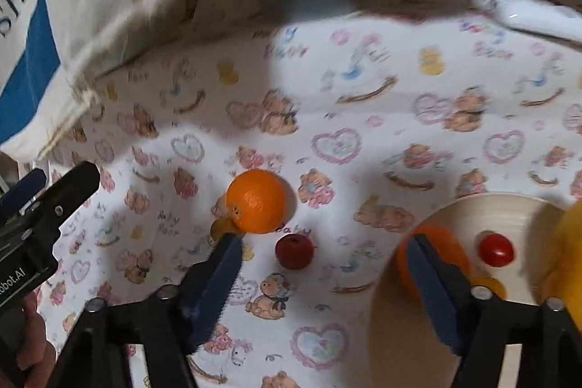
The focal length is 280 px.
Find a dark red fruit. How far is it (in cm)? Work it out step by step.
Location: (295, 250)
Opposite edges: (290, 270), (298, 233)
Apparent size = √((298 − 290)² + (270 − 233)²) = 38 px
True size ≈ 2.7 cm
Distance from the camera = focal length × true size ÷ apparent size = 280 × 2.7 ÷ 38 = 19.9 cm
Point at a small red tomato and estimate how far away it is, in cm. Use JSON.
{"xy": [496, 249], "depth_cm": 15.5}
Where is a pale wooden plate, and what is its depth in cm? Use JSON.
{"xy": [414, 346], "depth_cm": 13.1}
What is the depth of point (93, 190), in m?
0.114
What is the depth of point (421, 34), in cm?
14.4
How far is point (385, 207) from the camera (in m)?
0.220
